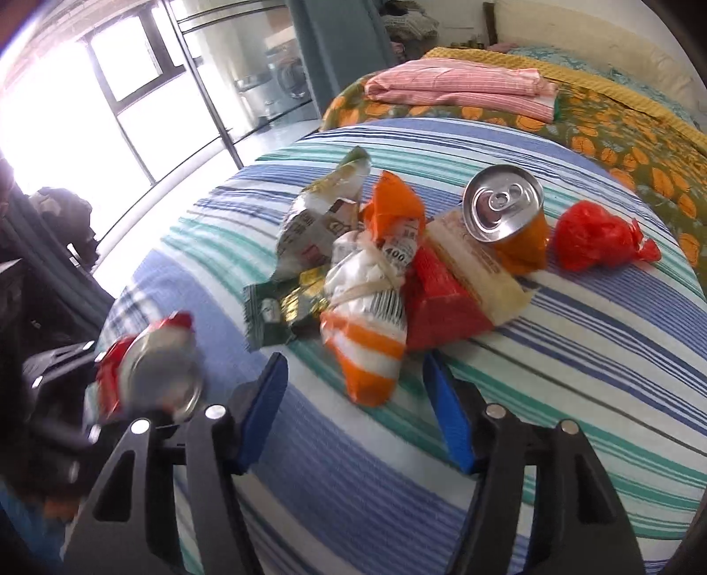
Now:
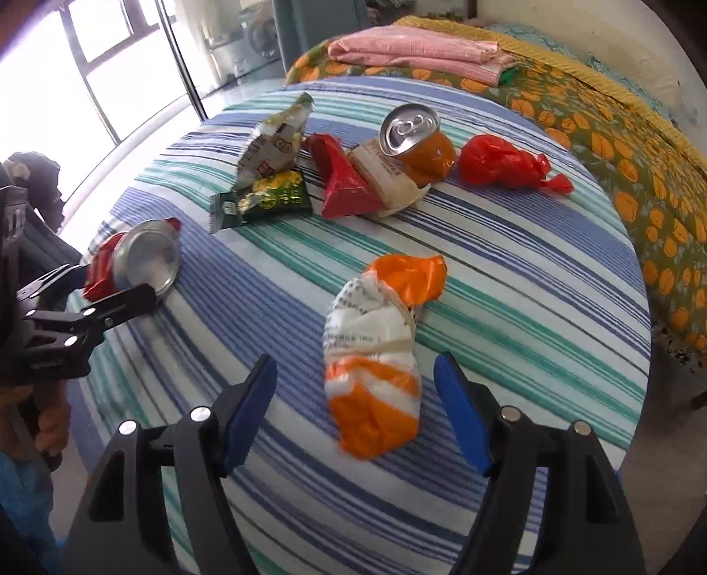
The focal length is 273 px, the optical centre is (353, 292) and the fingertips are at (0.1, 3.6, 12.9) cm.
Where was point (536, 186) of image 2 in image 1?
[629, 260]
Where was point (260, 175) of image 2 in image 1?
[307, 263]
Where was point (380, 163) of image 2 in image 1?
[471, 253]
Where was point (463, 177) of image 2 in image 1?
[559, 259]
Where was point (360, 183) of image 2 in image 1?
[453, 287]
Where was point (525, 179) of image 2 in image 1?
[623, 256]
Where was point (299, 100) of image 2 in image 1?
[350, 156]
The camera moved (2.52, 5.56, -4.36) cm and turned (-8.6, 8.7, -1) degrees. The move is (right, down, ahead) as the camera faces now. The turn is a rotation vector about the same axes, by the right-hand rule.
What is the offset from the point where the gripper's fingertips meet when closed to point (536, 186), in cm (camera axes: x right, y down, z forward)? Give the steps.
In image 1: (629, 260)
Lens distortion: too large to triangulate
Depth by eye ≈ 19.3 cm
Right of the camera ≈ 16.7 cm
Down from the camera ≈ -9.7 cm
From the fingertips = (right, down, depth) - fingertips = (16.7, -9.7, 19.3) - (0.1, 3.6, 12.9) = (16.6, -13.3, 6.4) cm
Between the fingers? no
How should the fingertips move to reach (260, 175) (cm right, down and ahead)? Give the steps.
In image 1: (307, 263)
Lens distortion: too large to triangulate
Depth by eye ≈ 21.2 cm
Right of the camera ≈ -8.1 cm
Down from the camera ≈ -10.2 cm
From the fingertips = (right, down, depth) - fingertips = (-8.1, -10.2, 21.2) - (0.1, 3.6, 12.9) = (-8.2, -13.8, 8.3) cm
Between the fingers? no
